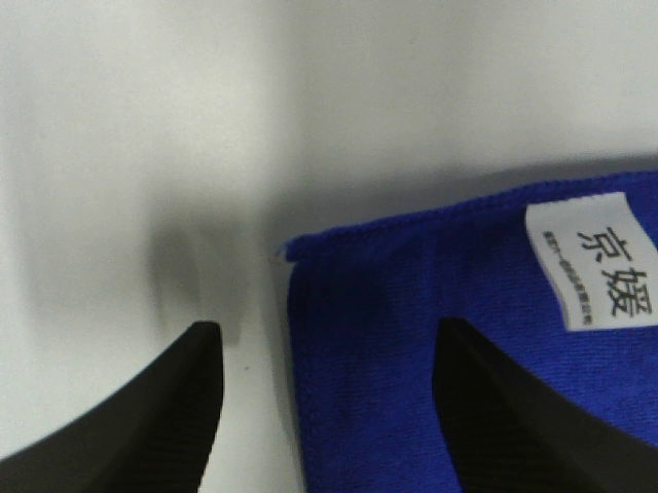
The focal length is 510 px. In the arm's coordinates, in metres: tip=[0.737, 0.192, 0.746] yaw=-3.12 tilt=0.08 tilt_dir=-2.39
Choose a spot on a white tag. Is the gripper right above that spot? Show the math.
White tag: at (595, 262)
Where the gripper would land: (321, 316)
Gap right in the picture ≈ 0.070 m
Gap up in the picture ≈ 0.019 m
Picture right, in the arm's axes = (cos(yaw), sin(yaw)) = (cos(-3.12), sin(-3.12)) = (-1.000, -0.022)
Picture up, in the arm's axes = (-sin(yaw), cos(yaw)) = (0.022, -1.000)
Move = gap right × picture right + gap up × picture up = 0.070 × (-1.000, -0.022) + 0.019 × (0.022, -1.000) = (-0.070, -0.021) m
New position = tip + move = (0.737, 0.192) + (-0.070, -0.021) = (0.667, 0.171) m
Distance to move = √((-0.070)² + (-0.021)²) = 0.073 m
Lined up (within 0.02 m)? 0.073 ≥ 0.02, so no
